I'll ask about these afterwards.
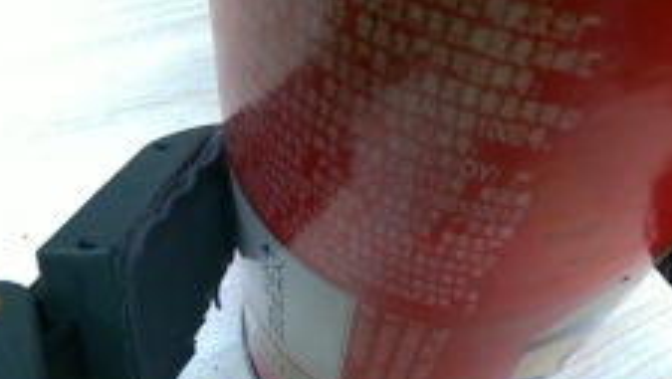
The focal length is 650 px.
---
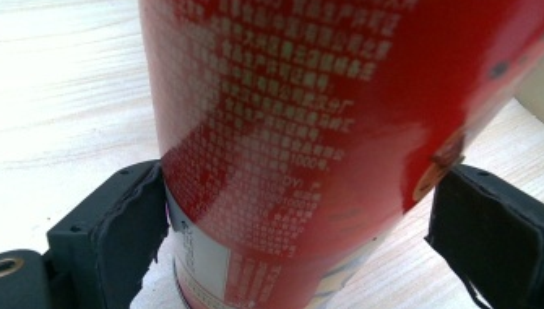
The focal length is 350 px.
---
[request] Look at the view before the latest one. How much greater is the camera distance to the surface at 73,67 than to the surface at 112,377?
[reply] Approximately 12.6 centimeters.
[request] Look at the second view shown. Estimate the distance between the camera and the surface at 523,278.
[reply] The depth is 6.6 centimeters.
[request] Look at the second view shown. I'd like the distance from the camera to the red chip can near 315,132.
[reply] It's 4.3 centimeters away.
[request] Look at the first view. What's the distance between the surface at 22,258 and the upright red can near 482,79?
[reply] Just about 14.9 centimeters.
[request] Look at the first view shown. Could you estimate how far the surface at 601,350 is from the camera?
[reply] Roughly 15.4 centimeters from the viewpoint.
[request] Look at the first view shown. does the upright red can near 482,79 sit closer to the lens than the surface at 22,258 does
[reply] yes
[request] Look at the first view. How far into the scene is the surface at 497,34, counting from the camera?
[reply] Depth: 3.7 centimeters.
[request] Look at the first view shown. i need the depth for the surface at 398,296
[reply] Roughly 6.6 centimeters.
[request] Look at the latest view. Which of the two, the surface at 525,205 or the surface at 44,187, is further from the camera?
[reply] The surface at 44,187 is the farther one.
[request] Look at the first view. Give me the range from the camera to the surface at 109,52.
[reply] 20.2 centimeters, roughly.
